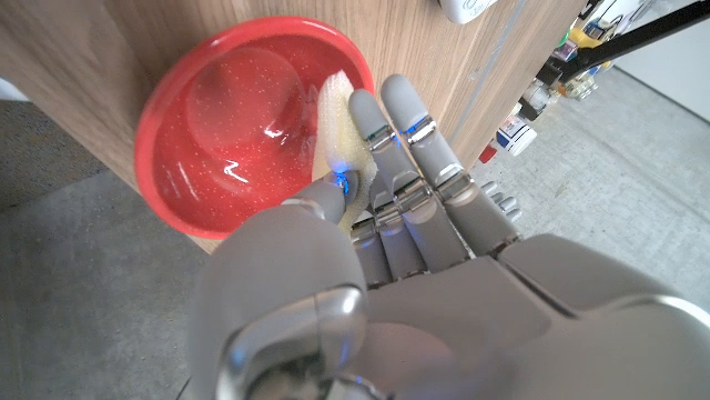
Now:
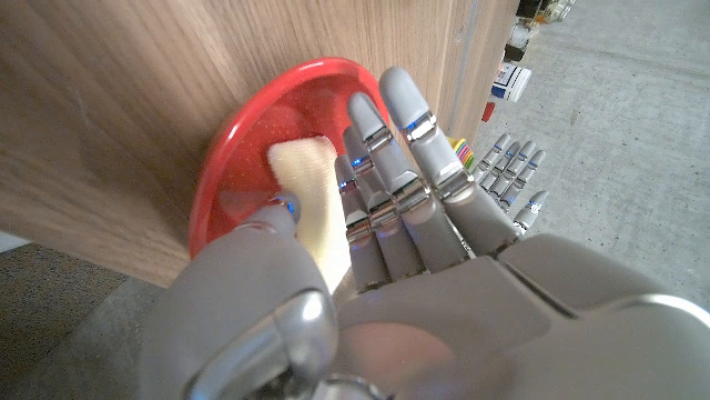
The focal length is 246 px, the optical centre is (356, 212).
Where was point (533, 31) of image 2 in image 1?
[552, 99]
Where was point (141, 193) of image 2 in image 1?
[132, 91]
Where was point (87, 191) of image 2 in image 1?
[83, 69]
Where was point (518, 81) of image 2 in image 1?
[522, 138]
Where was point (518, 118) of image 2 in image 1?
[513, 172]
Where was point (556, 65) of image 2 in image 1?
[562, 138]
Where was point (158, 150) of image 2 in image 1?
[159, 60]
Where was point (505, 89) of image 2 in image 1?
[509, 141]
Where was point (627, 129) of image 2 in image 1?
[599, 219]
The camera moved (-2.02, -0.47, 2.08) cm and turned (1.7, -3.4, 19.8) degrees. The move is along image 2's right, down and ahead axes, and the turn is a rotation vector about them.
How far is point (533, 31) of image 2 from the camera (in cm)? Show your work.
In image 1: (552, 99)
Lens distortion: small, but non-square pixels can throw off triangulation
Depth by eye ≈ 116.8 cm
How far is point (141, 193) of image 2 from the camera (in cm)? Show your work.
In image 1: (132, 91)
Lens distortion: small, but non-square pixels can throw off triangulation
Depth by eye ≈ 12.9 cm
